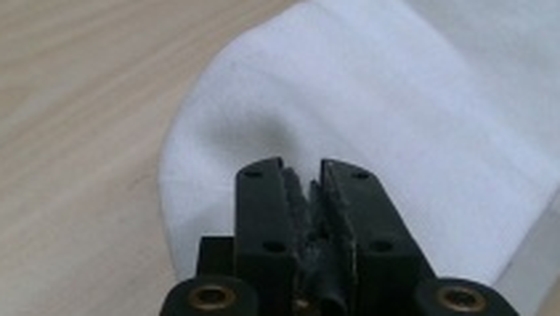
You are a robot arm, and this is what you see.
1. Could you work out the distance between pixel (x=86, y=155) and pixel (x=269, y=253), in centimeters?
13.7
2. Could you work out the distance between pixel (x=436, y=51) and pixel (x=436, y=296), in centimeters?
9.1
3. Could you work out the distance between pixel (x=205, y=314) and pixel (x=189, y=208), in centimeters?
4.4
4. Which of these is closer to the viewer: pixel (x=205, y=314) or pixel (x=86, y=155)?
pixel (x=205, y=314)
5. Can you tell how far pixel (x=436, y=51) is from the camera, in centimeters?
14.9
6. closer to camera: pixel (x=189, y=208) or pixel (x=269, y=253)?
pixel (x=269, y=253)
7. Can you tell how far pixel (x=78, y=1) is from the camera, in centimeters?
24.2
